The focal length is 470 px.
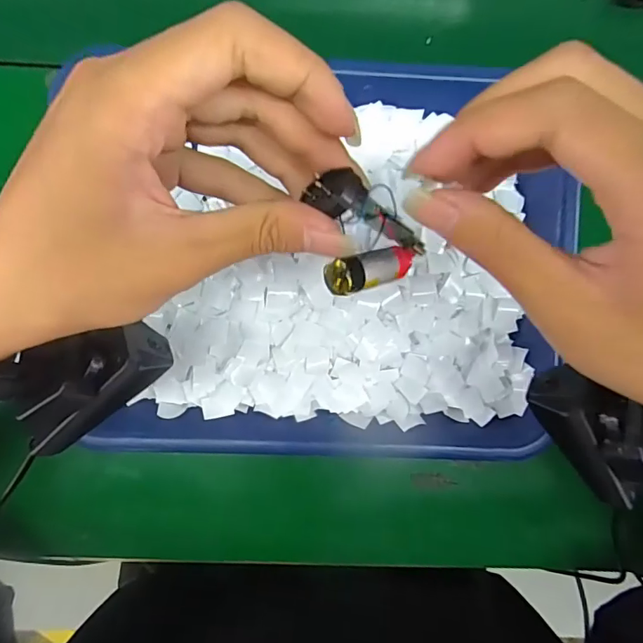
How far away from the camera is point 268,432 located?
31.6cm

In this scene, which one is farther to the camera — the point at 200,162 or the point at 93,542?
the point at 93,542

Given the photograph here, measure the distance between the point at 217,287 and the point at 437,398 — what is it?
0.556ft

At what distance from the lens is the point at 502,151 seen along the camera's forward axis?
0.143 m

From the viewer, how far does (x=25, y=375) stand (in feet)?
0.568

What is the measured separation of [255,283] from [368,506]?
0.183 m

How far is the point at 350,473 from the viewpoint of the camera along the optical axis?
0.350 m

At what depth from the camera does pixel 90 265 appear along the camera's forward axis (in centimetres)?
14.5

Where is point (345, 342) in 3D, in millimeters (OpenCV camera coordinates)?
(16, 16, 321)

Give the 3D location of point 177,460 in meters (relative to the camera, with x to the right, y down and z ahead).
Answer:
(-0.103, 0.101, 0.334)

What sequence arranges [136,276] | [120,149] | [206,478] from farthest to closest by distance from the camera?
[206,478] → [136,276] → [120,149]

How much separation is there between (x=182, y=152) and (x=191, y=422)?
188 mm

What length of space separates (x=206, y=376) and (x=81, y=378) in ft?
0.443

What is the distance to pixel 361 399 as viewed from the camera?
319 mm

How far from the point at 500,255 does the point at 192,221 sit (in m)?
0.101

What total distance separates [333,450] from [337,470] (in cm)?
4.5

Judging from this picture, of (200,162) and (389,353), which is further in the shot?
(389,353)

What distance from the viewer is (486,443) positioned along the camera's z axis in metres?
0.316

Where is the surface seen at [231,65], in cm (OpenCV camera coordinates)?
(-2.5, -7.1, 13.5)

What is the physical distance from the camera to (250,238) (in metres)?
0.161

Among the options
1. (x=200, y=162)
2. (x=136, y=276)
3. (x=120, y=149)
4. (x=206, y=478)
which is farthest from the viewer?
(x=206, y=478)

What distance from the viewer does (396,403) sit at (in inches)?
12.40

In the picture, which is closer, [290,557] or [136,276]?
[136,276]
